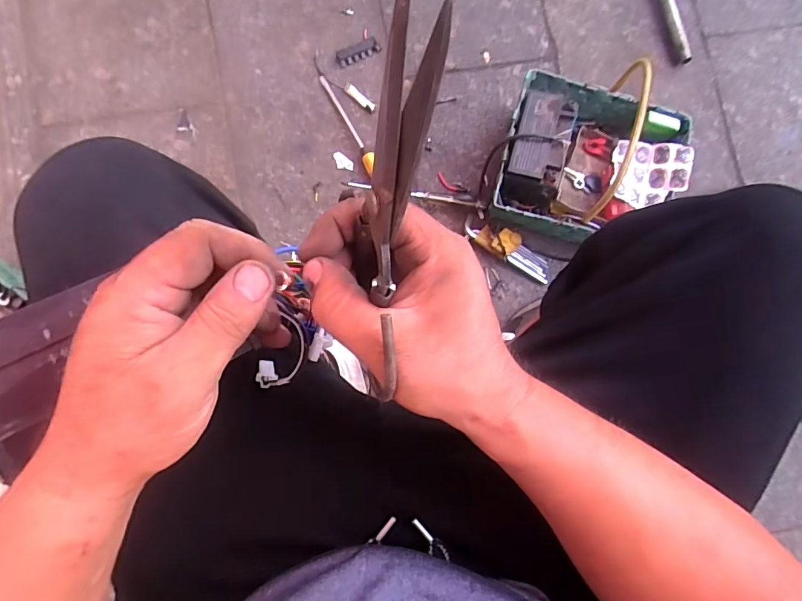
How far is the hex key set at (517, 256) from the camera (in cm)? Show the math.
Endpoints: (464, 221), (548, 275)
True size ≈ 16.9 cm
Size in the image = √((548 − 464)² + (275 − 221)²) = 100 px
Focal length ≈ 460 px
Depth = focal length × true size ÷ size in the image = 460 × 16.9 ÷ 100 = 77.7 cm
